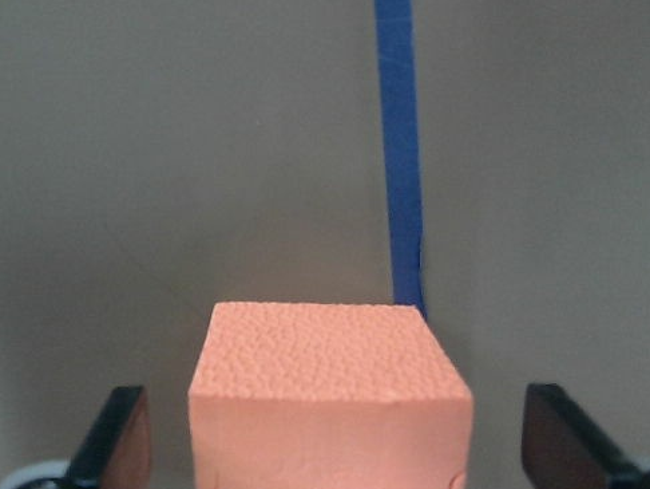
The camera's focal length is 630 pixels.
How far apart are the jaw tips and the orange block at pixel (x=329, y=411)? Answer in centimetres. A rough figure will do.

3 cm

